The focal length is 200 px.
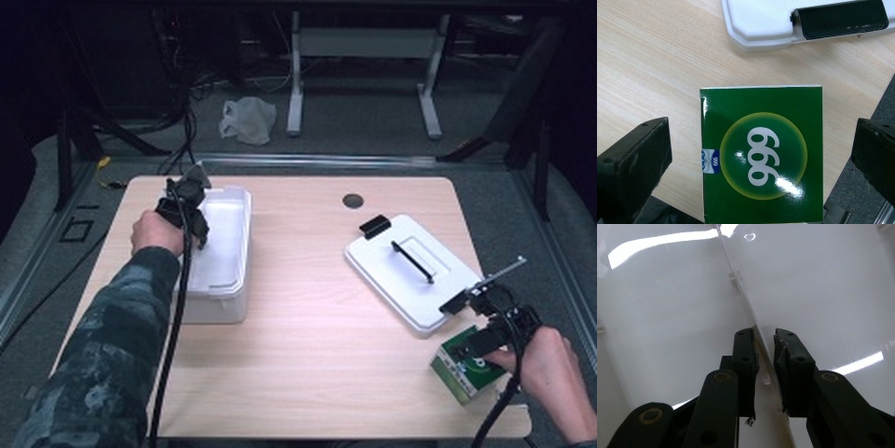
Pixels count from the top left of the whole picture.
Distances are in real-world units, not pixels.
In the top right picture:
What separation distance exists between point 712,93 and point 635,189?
0.07 metres

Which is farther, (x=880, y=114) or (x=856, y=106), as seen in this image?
(x=880, y=114)

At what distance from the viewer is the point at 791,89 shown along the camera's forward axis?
4.82 inches

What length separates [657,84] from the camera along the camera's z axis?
199 mm

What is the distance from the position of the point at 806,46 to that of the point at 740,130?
0.403 ft

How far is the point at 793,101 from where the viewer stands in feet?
0.40

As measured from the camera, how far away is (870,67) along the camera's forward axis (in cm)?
19.9

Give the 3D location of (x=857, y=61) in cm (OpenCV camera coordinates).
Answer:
(10.9, -4.9, 19.8)

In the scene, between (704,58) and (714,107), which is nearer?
(714,107)

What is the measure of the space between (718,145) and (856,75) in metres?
0.16

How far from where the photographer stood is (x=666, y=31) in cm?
19.7

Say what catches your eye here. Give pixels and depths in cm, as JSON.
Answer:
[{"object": "green box", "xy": [762, 153], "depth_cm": 12.3}]

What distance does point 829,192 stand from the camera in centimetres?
20.2

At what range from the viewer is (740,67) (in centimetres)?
19.8

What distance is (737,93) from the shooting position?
122 millimetres

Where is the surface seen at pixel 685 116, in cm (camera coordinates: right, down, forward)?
(-5.9, 0.4, 19.9)

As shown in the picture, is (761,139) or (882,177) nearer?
(882,177)

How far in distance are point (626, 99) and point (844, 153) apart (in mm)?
223
